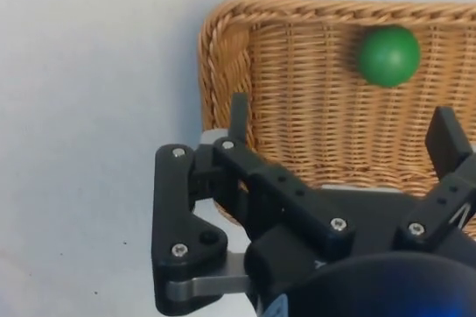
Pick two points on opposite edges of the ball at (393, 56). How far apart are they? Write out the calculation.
True size ≈ 4.2 cm
Endpoints: (359, 56), (420, 56)
Size in the image = 420 - 359 = 61 px
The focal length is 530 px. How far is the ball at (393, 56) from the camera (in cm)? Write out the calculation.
Distance = focal length * true size / size in the image = 530 * 4.2 / 61 = 36.5 cm
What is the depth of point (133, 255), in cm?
55.0
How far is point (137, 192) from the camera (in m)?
0.500
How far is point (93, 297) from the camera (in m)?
0.591
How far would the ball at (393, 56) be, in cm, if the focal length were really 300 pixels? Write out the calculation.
Distance = focal length * true size / size in the image = 300 * 4.2 / 61 = 20.7 cm
